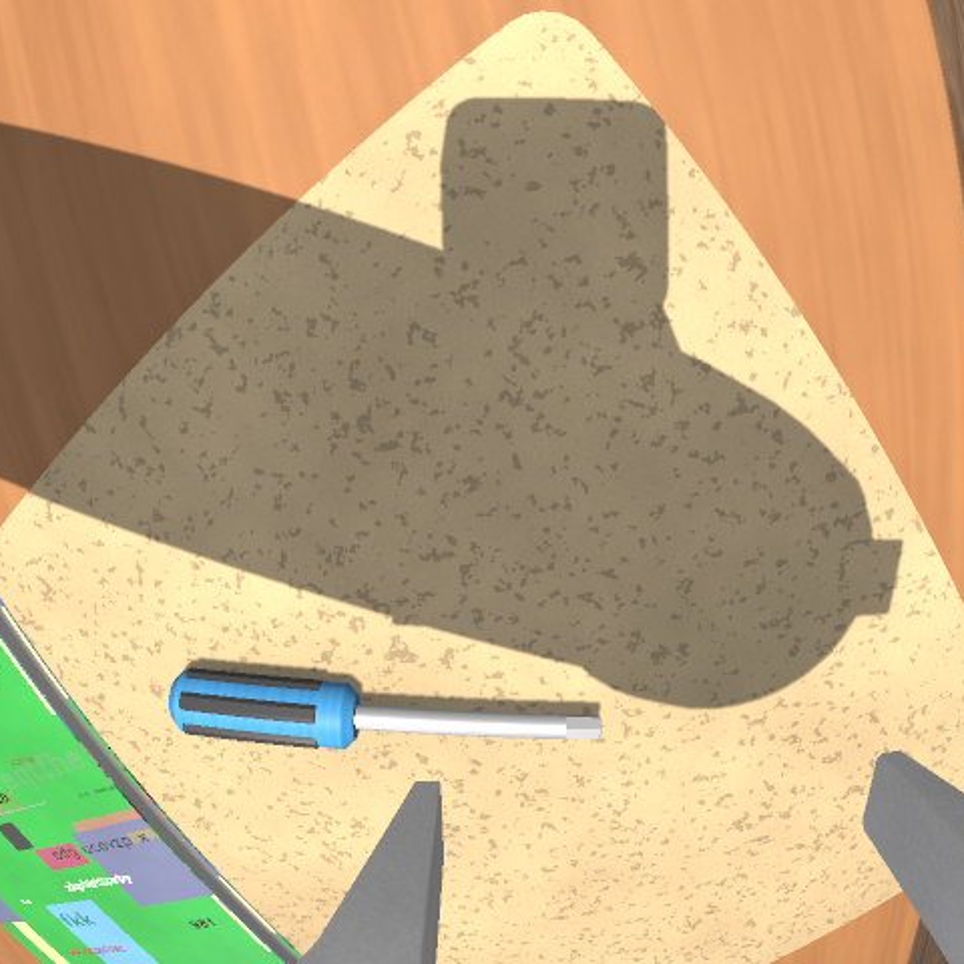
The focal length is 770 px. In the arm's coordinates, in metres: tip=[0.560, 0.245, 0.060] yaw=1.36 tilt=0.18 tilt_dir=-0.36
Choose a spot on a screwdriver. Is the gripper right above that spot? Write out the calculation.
Screwdriver: pixel (336, 713)
Where the gripper would land: (601, 529)
Gap right in the picture ≈ -0.071 m
Gap up in the picture ≈ -0.048 m
Picture right, in the arm's axes = (cos(yaw), sin(yaw)) = (cos(1.36), sin(1.36)) = (0.209, 0.978)
Picture up, in the arm's axes = (-sin(yaw), cos(yaw)) = (-0.978, 0.209)
Move = gap right × picture right + gap up × picture up = -0.071 × (0.209, 0.978) + (-0.048) × (-0.978, 0.209) = (0.032, -0.079) m
Target = tip + move = (0.560, 0.245) + (0.032, -0.079) = (0.592, 0.166) m
Length of the move = √(0.032² + (-0.079)²) = 0.085 m
Lined up (within 0.02 m)? 0.085 ≥ 0.02, so no
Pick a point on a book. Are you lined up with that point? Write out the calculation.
Book: pixel (29, 796)
Where the gripper would land: (601, 529)
Gap right in the picture ≈ -0.198 m
Gap up in the picture ≈ -0.107 m
Picture right, in the arm's axes = (cos(yaw), sin(yaw)) = (cos(1.36), sin(1.36)) = (0.209, 0.978)
Picture up, in the arm's axes = (-sin(yaw), cos(yaw)) = (-0.978, 0.209)
Move = gap right × picture right + gap up × picture up = -0.198 × (0.209, 0.978) + (-0.107) × (-0.978, 0.209) = (0.063, -0.216) m
Target = tip + move = (0.560, 0.245) + (0.063, -0.216) = (0.623, 0.029) m
Length of the move = √(0.063² + (-0.216)²) = 0.225 m
Lined up (within 0.02 m)? 0.225 ≥ 0.02, so no
